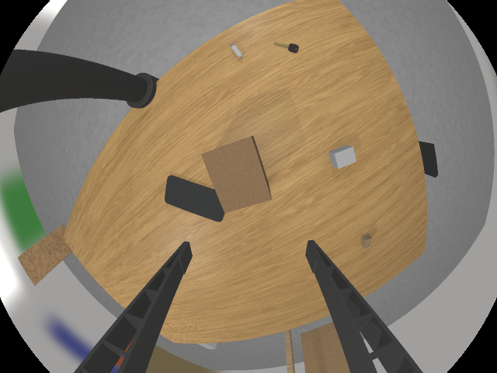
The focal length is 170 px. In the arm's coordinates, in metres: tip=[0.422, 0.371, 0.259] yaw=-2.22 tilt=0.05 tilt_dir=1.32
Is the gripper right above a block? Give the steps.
Block: pixel (342, 156)
Spot straight below the gripper: (254, 178)
Gap right in the picture ≈ 0.181 m
Gap up in the picture ≈ 0.032 m
Picture right, in the arm's axes = (cos(yaw), sin(yaw)) = (cos(-2.22), sin(-2.22)) = (-0.605, -0.797)
Picture up, in the arm's axes = (-sin(yaw), cos(yaw)) = (0.797, -0.605)
Move = gap right × picture right + gap up × picture up = 0.181 × (-0.605, -0.797) + 0.032 × (0.797, -0.605) = (-0.084, -0.164) m
Target = tip + move = (0.422, 0.371) + (-0.084, -0.164) = (0.338, 0.207) m
Distance to move = √((-0.084)² + (-0.164)²) = 0.184 m
Lined up (within 0.02 m)? 0.184 ≥ 0.02, so no
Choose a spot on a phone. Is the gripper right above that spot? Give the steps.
Phone: pixel (193, 198)
Spot straight below the gripper: (254, 178)
Gap right in the picture ≈ -0.144 m
Gap up in the picture ≈ -0.069 m
Picture right, in the arm's axes = (cos(yaw), sin(yaw)) = (cos(-2.22), sin(-2.22)) = (-0.605, -0.797)
Picture up, in the arm's axes = (-sin(yaw), cos(yaw)) = (0.797, -0.605)
Move = gap right × picture right + gap up × picture up = -0.144 × (-0.605, -0.797) + (-0.069) × (0.797, -0.605) = (0.032, 0.157) m
Target = tip + move = (0.422, 0.371) + (0.032, 0.157) = (0.454, 0.528) m
Distance to move = √(0.032² + 0.157²) = 0.160 m
Lined up (within 0.02 m)? 0.160 ≥ 0.02, so no
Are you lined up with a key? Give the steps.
Key: pixel (290, 47)
Spot straight below the gripper: (254, 178)
Gap right in the picture ≈ 0.080 m
Gap up in the picture ≈ 0.270 m
Picture right, in the arm's axes = (cos(yaw), sin(yaw)) = (cos(-2.22), sin(-2.22)) = (-0.605, -0.797)
Picture up, in the arm's axes = (-sin(yaw), cos(yaw)) = (0.797, -0.605)
Move = gap right × picture right + gap up × picture up = 0.080 × (-0.605, -0.797) + 0.270 × (0.797, -0.605) = (0.167, -0.227) m
Target = tip + move = (0.422, 0.371) + (0.167, -0.227) = (0.589, 0.144) m
Distance to move = √(0.167² + (-0.227)²) = 0.282 m
Lined up (within 0.02 m)? 0.282 ≥ 0.02, so no
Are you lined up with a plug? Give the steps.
Plug: pixel (236, 50)
Spot straight below the gripper: (254, 178)
Gap right in the picture ≈ -0.034 m
Gap up in the picture ≈ 0.255 m
Picture right, in the arm's axes = (cos(yaw), sin(yaw)) = (cos(-2.22), sin(-2.22)) = (-0.605, -0.797)
Picture up, in the arm's axes = (-sin(yaw), cos(yaw)) = (0.797, -0.605)
Move = gap right × picture right + gap up × picture up = -0.034 × (-0.605, -0.797) + 0.255 × (0.797, -0.605) = (0.224, -0.127) m
Target = tip + move = (0.422, 0.371) + (0.224, -0.127) = (0.646, 0.244) m
Distance to move = √(0.224² + (-0.127)²) = 0.257 m
Lined up (within 0.02 m)? 0.257 ≥ 0.02, so no
